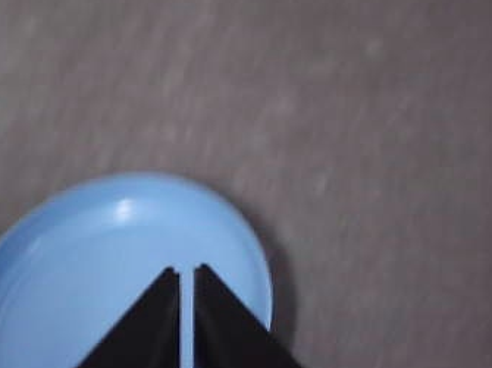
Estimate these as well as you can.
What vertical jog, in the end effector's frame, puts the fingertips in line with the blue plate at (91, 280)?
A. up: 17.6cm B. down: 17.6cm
B. down: 17.6cm
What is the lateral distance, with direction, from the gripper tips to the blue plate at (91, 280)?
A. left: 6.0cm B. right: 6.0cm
A. left: 6.0cm
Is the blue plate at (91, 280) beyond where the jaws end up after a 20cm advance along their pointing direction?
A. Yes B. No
A. Yes
